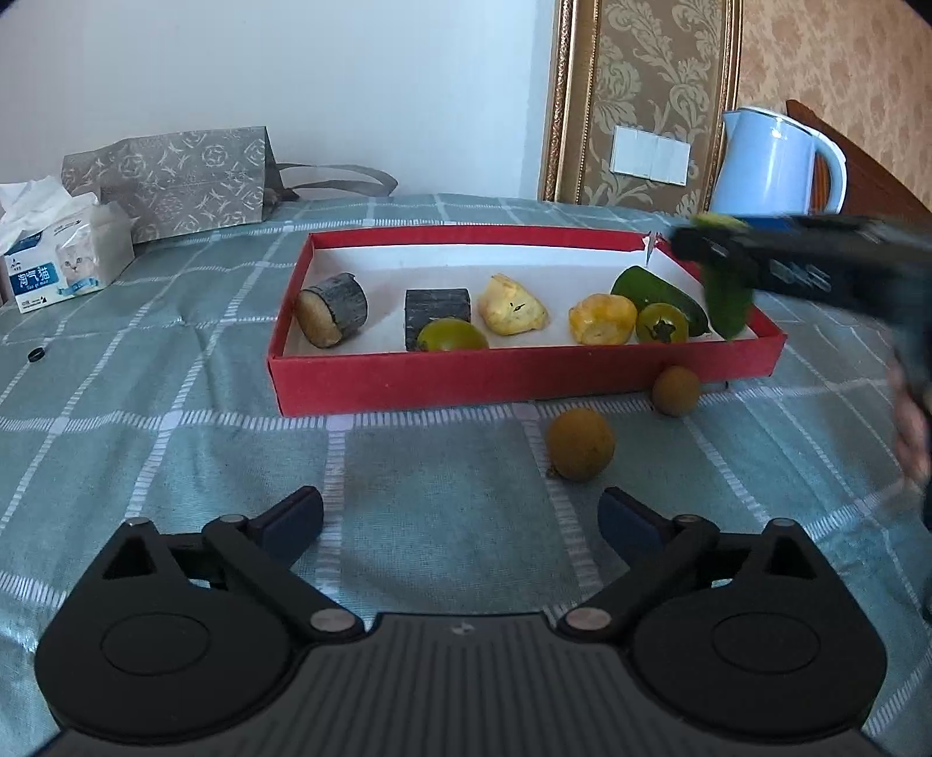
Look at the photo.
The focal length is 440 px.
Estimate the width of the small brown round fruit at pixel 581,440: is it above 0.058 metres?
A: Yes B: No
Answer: B: No
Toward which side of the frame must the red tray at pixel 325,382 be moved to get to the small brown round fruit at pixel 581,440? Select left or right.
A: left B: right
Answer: B: right
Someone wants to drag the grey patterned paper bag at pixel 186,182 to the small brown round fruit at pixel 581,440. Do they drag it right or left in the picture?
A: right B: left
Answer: A: right
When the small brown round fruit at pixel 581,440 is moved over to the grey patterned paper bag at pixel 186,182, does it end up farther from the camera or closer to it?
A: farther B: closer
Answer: A: farther
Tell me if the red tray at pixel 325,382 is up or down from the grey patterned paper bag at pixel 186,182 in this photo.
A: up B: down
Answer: B: down
